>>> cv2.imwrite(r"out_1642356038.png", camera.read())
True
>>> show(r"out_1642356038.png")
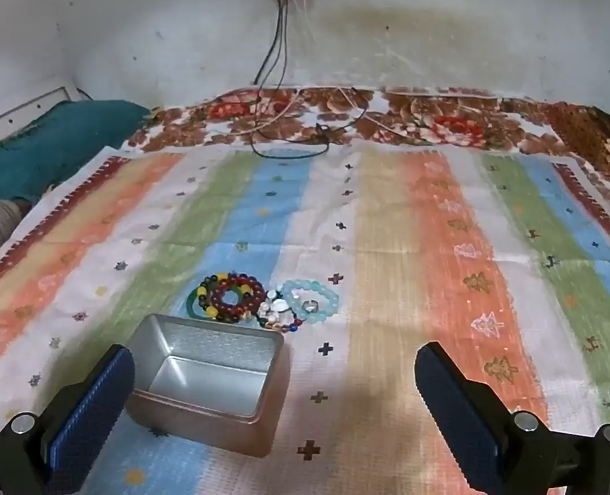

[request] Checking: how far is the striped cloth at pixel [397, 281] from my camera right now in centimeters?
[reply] 43.9cm
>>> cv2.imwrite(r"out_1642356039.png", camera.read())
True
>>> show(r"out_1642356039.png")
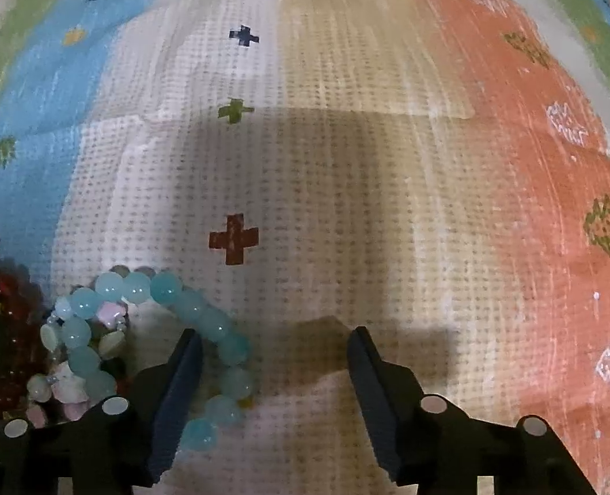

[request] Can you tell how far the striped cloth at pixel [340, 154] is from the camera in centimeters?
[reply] 14.3cm
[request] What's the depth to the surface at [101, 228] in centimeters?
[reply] 13.1cm
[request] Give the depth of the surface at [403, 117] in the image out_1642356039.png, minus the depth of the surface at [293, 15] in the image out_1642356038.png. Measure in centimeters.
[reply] -76.4cm
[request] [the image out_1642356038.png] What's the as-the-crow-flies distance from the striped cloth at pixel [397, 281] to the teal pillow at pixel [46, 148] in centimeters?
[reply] 94.1cm
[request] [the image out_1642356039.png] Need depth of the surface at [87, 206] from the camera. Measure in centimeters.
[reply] 13.5cm
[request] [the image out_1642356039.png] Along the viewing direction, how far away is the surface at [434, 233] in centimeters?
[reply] 13.3cm
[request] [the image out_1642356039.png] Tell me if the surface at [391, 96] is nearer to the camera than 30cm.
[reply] yes
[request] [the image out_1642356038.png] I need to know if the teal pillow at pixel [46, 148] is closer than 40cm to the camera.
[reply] no
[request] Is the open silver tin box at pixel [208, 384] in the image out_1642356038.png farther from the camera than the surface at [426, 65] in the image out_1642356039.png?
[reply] yes
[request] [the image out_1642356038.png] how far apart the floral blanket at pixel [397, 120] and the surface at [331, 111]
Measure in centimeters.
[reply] 19.7cm
